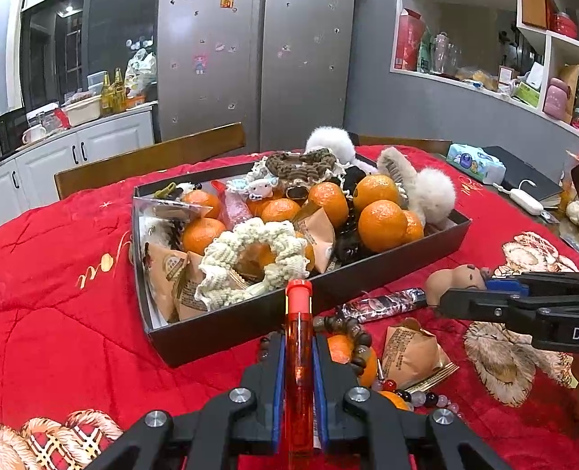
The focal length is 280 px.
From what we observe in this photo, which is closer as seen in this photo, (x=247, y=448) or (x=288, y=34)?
(x=247, y=448)

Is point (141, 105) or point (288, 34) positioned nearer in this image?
point (288, 34)

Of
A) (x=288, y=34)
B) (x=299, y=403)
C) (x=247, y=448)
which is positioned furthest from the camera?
(x=288, y=34)

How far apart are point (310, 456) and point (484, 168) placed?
0.674 meters

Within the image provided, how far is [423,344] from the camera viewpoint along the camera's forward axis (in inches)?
5.21

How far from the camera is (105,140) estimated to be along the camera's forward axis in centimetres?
121.4

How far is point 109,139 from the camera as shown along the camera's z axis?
122.5 centimetres

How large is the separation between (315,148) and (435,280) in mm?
197

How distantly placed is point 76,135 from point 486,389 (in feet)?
5.769

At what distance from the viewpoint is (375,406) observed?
66mm

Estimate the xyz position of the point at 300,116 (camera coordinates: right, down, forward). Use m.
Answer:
(0.052, -0.579, 1.249)

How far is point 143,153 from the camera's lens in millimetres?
592

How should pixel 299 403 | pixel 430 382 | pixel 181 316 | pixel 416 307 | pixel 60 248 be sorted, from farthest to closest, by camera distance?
pixel 60 248, pixel 416 307, pixel 181 316, pixel 430 382, pixel 299 403

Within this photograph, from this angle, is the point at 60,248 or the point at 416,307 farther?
the point at 60,248

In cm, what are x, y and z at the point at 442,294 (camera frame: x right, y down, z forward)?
(9.6, 3.5, 15.1)

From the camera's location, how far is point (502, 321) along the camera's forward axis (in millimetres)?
115

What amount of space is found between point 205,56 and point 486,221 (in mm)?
1113

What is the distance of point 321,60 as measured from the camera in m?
1.126

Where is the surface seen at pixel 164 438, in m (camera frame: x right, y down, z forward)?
(-0.034, 0.053, 0.053)

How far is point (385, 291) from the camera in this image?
0.709 ft

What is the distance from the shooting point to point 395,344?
0.480 feet

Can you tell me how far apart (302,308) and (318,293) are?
0.066 metres
